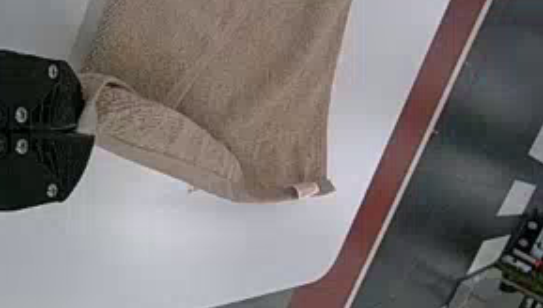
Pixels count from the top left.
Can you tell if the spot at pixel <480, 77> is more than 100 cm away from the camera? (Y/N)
Y
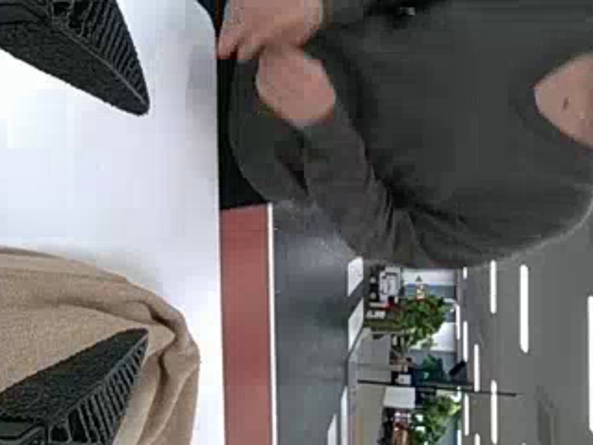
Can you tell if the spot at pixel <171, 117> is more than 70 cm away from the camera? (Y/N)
N
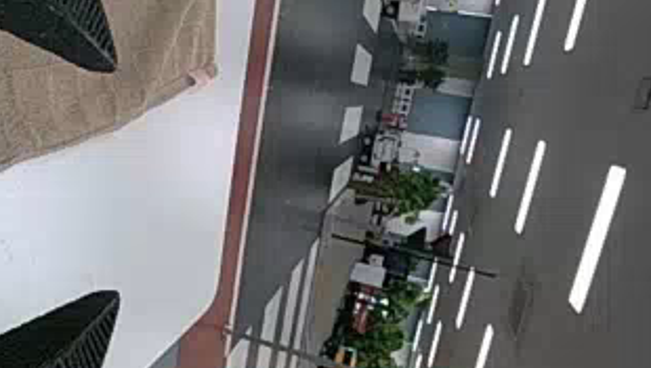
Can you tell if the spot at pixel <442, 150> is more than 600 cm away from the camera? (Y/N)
Y
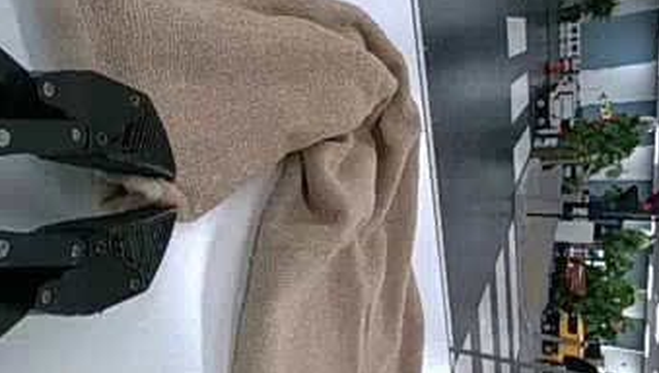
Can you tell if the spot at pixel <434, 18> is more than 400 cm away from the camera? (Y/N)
N
